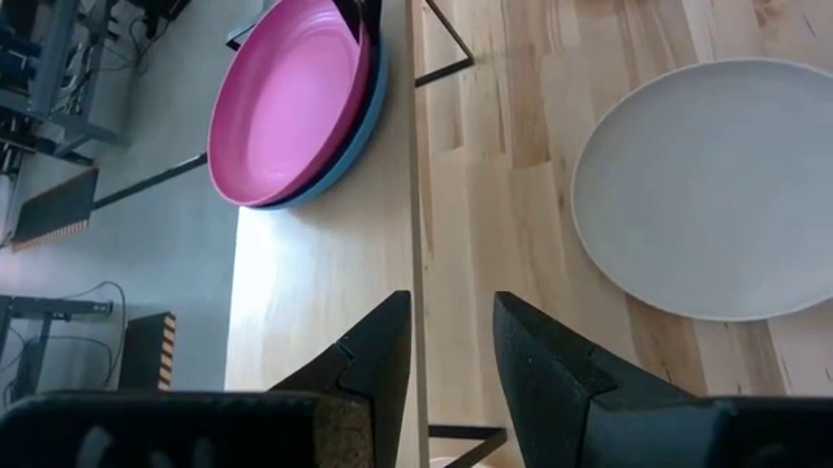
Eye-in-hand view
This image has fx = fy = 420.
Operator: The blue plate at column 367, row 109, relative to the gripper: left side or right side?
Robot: For the blue plate at column 367, row 109, it's left.
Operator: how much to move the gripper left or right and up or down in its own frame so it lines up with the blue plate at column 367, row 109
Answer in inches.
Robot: The gripper should go 1.9 inches left and 1.5 inches up.
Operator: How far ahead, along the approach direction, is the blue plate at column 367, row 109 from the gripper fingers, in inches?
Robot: 8.8 inches.
